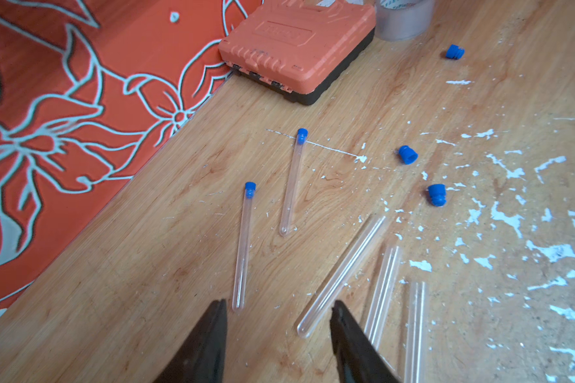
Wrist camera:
(1) Copying the photo's arrangement of the blue stopper near (409, 156) and the stoppered test tube near (251, 187) onto a shelf, which side would the blue stopper near (409, 156) occupy, left or right?
Solution: right
(2) Once the image is turned upside down by a half-turn rotation, is the blue stopper near (409, 156) on the left or right of the stoppered test tube near (251, 187)?
Solution: left
